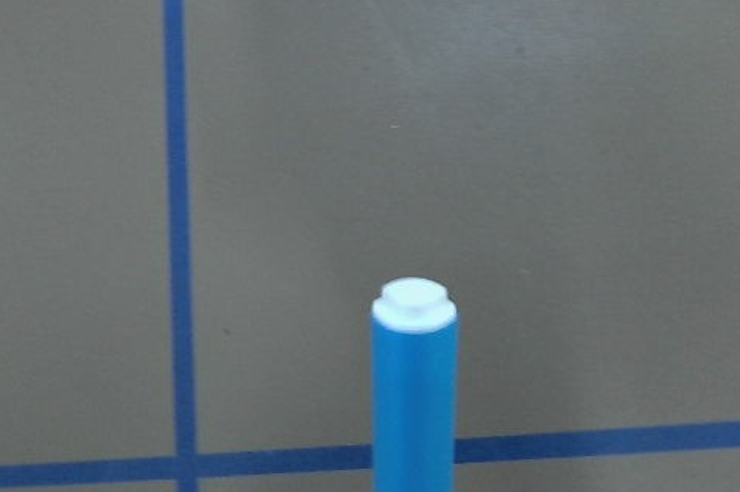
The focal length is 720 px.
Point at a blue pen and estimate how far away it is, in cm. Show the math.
Position in the image: (415, 318)
Opposite edges: (374, 426), (454, 426)
Span in pixels = 454 - 374 = 80 px
True span: about 1.5 cm
Depth = focal length * true span / span in pixels = 720 * 1.5 / 80 = 13.5 cm
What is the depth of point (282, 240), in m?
0.32
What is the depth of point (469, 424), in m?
0.29
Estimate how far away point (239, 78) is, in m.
0.33
